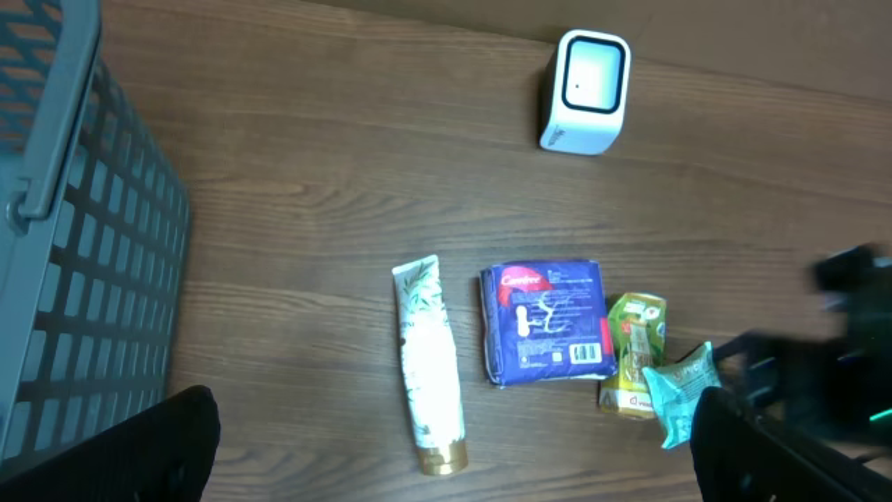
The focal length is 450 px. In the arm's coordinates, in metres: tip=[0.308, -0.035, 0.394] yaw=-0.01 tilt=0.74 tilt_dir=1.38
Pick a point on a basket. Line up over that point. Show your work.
Basket: pixel (94, 225)
Going straight down, the gripper lands at: (382, 383)
Error right in the picture ≈ -0.192 m
Error up in the picture ≈ 0.096 m
Picture right, in the arm's axes = (cos(yaw), sin(yaw)) = (cos(-0.01), sin(-0.01)) = (1.000, -0.010)
Picture up, in the arm's axes = (-sin(yaw), cos(yaw)) = (0.010, 1.000)
Move = error right × picture right + error up × picture up = -0.192 × (1.000, -0.010) + 0.096 × (0.010, 1.000) = (-0.191, 0.098) m
Goal = tip + move = (0.308, -0.035) + (-0.191, 0.098) = (0.117, 0.063) m
Distance to move = √((-0.191)² + 0.098²) = 0.215 m
Already lined up (within 0.02 m)? 0.215 ≥ 0.02, so no
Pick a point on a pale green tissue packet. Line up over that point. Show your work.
Pale green tissue packet: pixel (679, 381)
Going straight down, the gripper lands at: (382, 383)
Error right in the picture ≈ 0.297 m
Error up in the picture ≈ 0.006 m
Picture right, in the arm's axes = (cos(yaw), sin(yaw)) = (cos(-0.01), sin(-0.01)) = (1.000, -0.010)
Picture up, in the arm's axes = (-sin(yaw), cos(yaw)) = (0.010, 1.000)
Move = error right × picture right + error up × picture up = 0.297 × (1.000, -0.010) + 0.006 × (0.010, 1.000) = (0.297, 0.003) m
Goal = tip + move = (0.308, -0.035) + (0.297, 0.003) = (0.605, -0.032) m
Distance to move = √(0.297² + 0.003²) = 0.297 m
Already lined up (within 0.02 m)? 0.297 ≥ 0.02, so no
